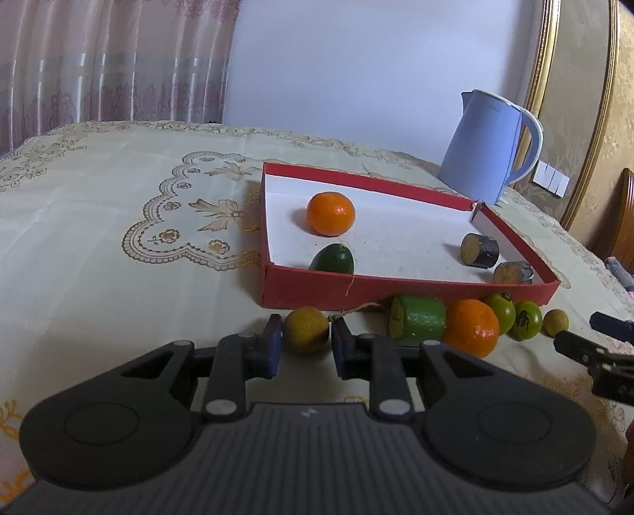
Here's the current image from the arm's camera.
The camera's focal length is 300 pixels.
**Question:** what depth is the tabletop near (99,246) at
Roughly is fine.
**Answer:** 0.19m

**Question:** Tell me the distance from the viewpoint to the yellow-brown round fruit near (307,330). Roughly is fine.
**Answer:** 0.14m

**Question:** distance from camera to the point at (468,263)? Roughly is fine.
**Answer:** 0.28m

**Question:** If I'm looking through this camera, how far away is the point at (362,397)? Roughly is fine.
**Answer:** 0.14m

**Question:** What's nearer the camera in this picture, the point at (405,269) or the point at (310,194)?
**Answer:** the point at (405,269)

**Question:** I'm wondering how far the tabletop near (99,246) is from the point at (468,263). Roughly is fine.
**Answer:** 0.35m

**Question:** Which one is closer to the lens, the point at (498,66) or the point at (407,233), in this image?
**Answer:** the point at (407,233)

**Question:** Along the viewing direction, how far away is the point at (264,157)? Roughly is fine.
**Answer:** 0.44m

